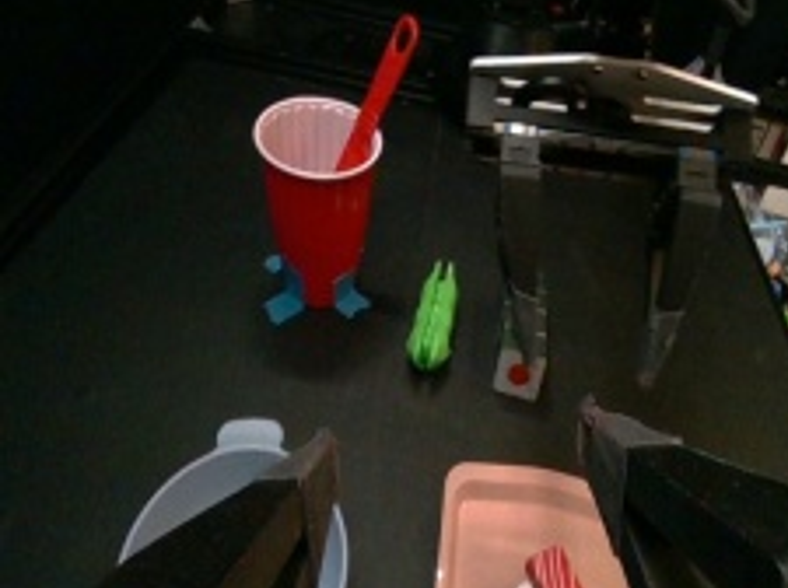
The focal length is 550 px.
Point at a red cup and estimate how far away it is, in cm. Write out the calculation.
Position in the image: (320, 215)
Opposite edges: (271, 203), (369, 203)
Size in pixels = 369 − 271 = 98 px
True size ≈ 8.0 cm
Depth = focal length × true size ÷ size in pixels = 550 × 8.0 ÷ 98 = 44.9 cm
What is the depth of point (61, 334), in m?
0.433
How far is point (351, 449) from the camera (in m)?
0.407
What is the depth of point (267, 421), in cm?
38.0
